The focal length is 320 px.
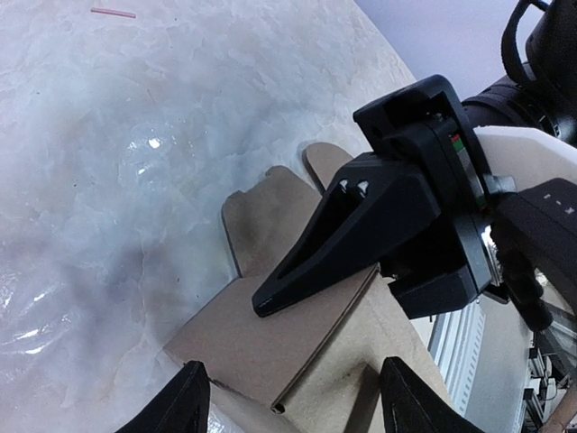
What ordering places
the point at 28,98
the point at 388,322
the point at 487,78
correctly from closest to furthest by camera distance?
the point at 388,322, the point at 28,98, the point at 487,78

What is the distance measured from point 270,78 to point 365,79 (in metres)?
0.157

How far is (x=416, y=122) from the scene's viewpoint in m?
0.104

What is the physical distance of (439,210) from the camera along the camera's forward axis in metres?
0.101

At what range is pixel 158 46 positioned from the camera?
0.193m

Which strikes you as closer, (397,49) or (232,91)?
(232,91)

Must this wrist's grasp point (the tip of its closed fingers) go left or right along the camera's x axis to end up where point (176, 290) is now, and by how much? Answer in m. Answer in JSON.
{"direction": "left", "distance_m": 0.064}

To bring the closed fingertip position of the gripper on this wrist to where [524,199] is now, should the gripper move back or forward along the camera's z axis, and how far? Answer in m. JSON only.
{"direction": "back", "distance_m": 0.026}

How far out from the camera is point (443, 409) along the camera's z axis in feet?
0.197

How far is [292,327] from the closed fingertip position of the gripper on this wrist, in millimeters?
18

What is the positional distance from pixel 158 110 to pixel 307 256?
13.5 centimetres

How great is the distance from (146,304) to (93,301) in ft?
0.096

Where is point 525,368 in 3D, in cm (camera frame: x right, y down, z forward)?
(56.8, 36.5, 55.9)

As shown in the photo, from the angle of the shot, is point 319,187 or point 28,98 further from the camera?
point 319,187

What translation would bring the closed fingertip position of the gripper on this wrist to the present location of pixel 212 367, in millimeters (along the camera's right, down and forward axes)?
(-31, 7, 16)

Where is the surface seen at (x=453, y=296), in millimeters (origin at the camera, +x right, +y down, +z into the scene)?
(64, 31, 112)

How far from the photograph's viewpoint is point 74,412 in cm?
11.3

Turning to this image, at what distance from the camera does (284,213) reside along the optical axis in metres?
0.228

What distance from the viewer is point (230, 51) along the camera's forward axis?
23.4 centimetres

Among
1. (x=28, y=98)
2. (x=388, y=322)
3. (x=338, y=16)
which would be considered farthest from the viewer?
(x=338, y=16)

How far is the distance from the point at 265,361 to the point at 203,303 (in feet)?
0.289

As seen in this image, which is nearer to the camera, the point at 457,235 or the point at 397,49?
the point at 457,235

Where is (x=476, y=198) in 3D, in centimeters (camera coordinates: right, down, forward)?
(6.7, -0.7, 10.1)

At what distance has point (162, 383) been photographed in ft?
0.481

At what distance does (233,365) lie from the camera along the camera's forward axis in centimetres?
10.4

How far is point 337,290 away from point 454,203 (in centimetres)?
5.2

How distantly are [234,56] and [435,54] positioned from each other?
434mm
